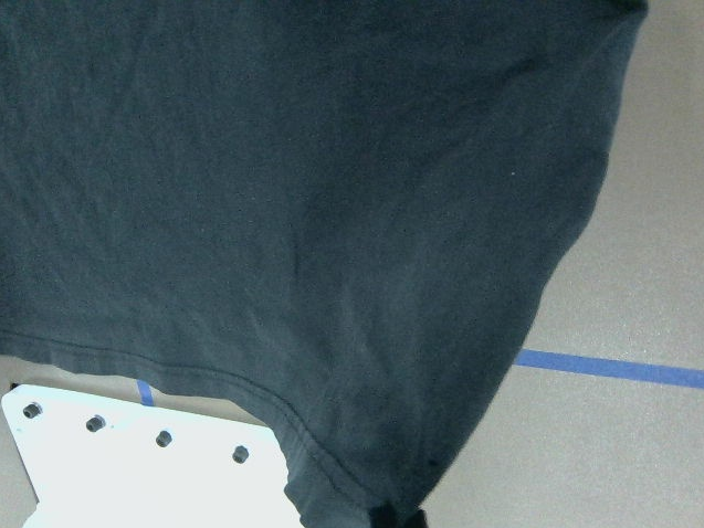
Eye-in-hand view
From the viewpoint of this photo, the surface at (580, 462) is 28 cm away.
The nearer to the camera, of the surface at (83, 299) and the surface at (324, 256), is the surface at (324, 256).
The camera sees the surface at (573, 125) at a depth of 22 cm.
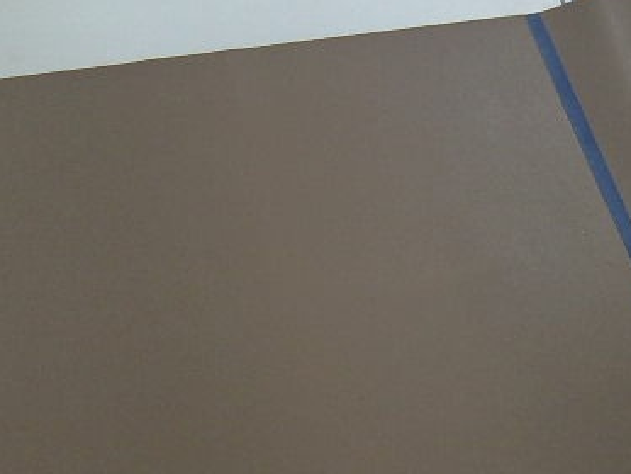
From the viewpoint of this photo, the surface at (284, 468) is 36 cm away.
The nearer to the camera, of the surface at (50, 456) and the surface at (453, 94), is the surface at (50, 456).
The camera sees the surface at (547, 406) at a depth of 38 cm.
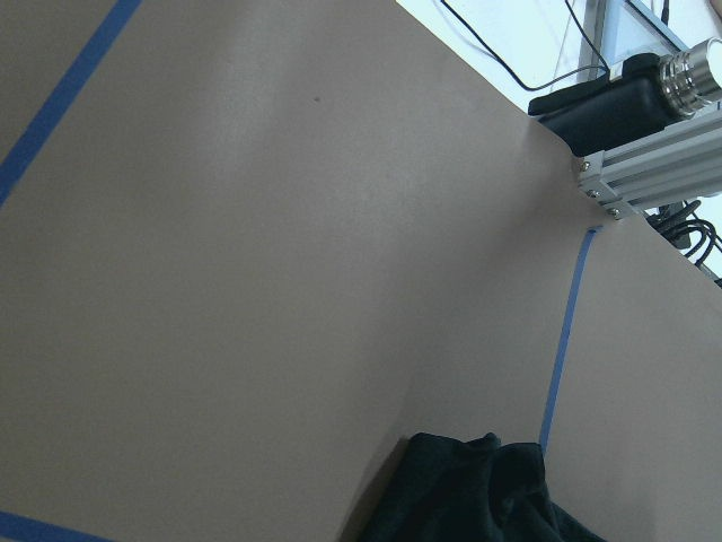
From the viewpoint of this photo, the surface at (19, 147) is 26 cm away.
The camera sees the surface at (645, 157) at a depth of 43 cm.
